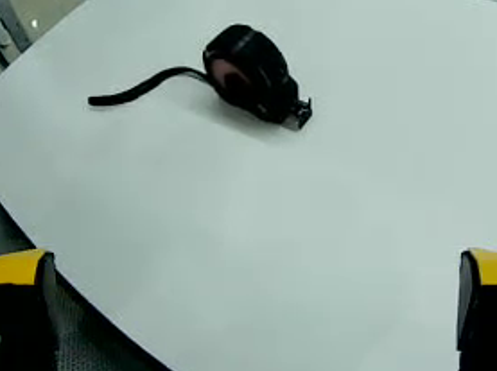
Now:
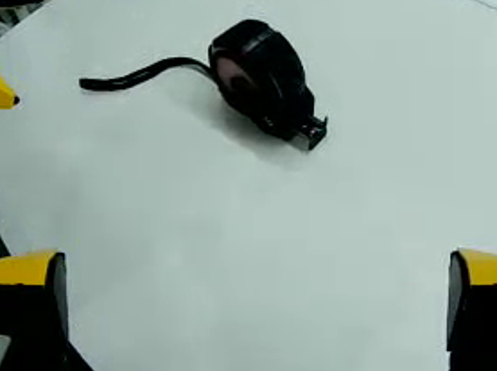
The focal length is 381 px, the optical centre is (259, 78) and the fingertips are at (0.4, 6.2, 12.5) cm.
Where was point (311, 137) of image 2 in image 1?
[300, 117]
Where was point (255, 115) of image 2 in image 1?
[250, 105]
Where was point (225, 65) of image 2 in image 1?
[219, 65]
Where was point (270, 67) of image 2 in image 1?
[258, 61]
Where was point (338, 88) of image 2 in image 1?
[324, 78]
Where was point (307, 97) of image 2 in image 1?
[292, 84]
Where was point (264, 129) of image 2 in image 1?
[259, 116]
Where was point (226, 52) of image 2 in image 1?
[219, 54]
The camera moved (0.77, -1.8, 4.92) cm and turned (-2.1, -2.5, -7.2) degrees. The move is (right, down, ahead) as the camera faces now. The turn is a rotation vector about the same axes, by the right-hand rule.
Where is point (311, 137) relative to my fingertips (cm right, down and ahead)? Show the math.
Match in image 1: (300, 117)
Lens distortion: small
Without the rotation = (300, 117) rotated by (2.1, 2.5, 7.2) degrees = (312, 109)
Parallax in y = 109 − 137 = -28 px
Pixels from centre = 109 − 78 = 31 px
Depth = (focal length × move down − pixels from centre × move ahead) / parallax = (381 × (-1.8) − 31 × 4.92) / (-28) = (-685.8 − 152.52) / (-28) = -838.32 / (-28) = 29.9 cm
Right of the camera = (x − centre x) × depth / focal length = (311 − 259) × 29.9 / 381 = 4.1 cm
Down from the camera = (y − centre y) × depth / focal length = (137 − 78) × 29.9 / 381 = 4.6 cm
From the fingertips = (right, down, depth) − fingertips = (4.1, 4.6, 29.9) − (0.4, 6.2, 12.5) = (3.7, -1.6, 17.4) cm
If I closed now, would that point be between the fingertips? no
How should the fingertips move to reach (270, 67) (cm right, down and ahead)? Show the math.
Match in image 1: (258, 61)
Lens distortion: small
Without the rotation = (258, 61) rotated by (2.1, 2.5, 7.2) degrees = (278, 48)
Parallax in y = 48 − 67 = -19 px
Pixels from centre = 48 − 78 = -30 px
Depth = (focal length × move down − pixels from centre × move ahead) / parallax = (381 × (-1.8) − (-30) × 4.92) / (-19) = (-685.8 − (-147.6)) / (-19) = -538.2 / (-19) = 28.3 cm
Right of the camera = (x − centre x) × depth / focal length = (270 − 259) × 28.3 / 381 = 0.8 cm
Down from the camera = (y − centre y) × depth / focal length = (67 − 78) × 28.3 / 381 = -0.8 cm
From the fingertips = (right, down, depth) − fingertips = (0.8, -0.8, 28.3) − (0.4, 6.2, 12.5) = (0.4, -7.0, 15.8) cm
If I closed now, would that point be between the fingertips? no
